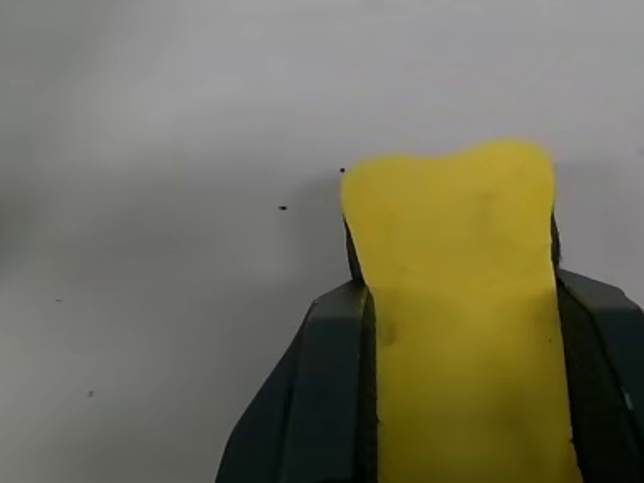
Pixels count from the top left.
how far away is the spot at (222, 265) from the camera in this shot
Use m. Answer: 0.126 m
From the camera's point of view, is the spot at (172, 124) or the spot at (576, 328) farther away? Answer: The spot at (172, 124)
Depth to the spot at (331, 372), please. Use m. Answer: 0.071 m
